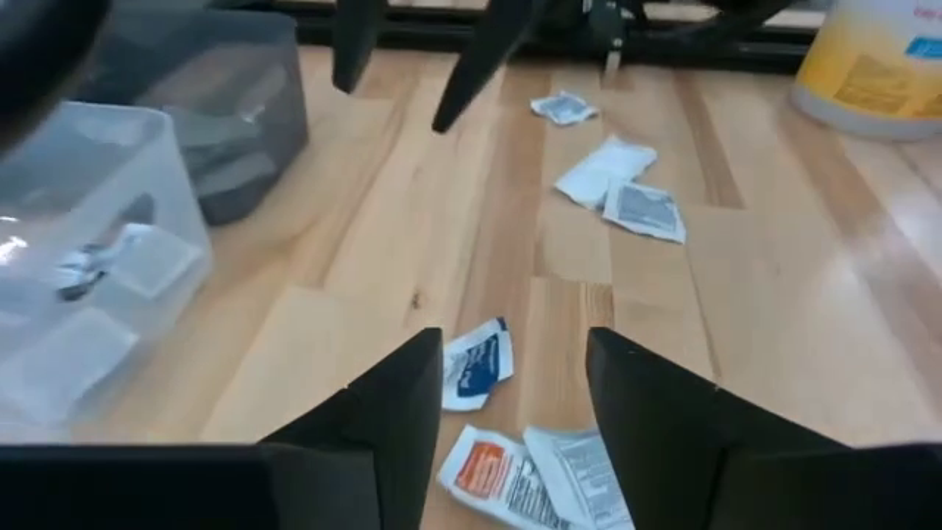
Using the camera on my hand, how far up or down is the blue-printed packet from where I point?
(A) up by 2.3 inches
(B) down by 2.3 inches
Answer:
B
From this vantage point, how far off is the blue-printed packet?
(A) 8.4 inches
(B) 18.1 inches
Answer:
A
